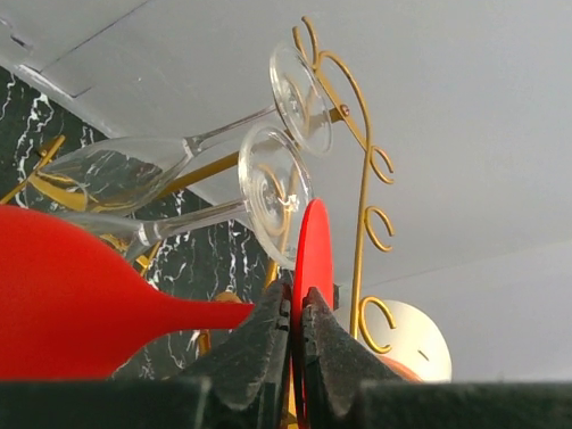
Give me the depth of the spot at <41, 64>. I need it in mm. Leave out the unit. 541
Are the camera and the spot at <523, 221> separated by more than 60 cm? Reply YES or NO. YES
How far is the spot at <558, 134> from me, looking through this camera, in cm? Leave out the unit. 66.7
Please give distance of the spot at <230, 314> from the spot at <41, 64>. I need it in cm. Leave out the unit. 49.5
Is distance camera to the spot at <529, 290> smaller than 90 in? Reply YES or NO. YES
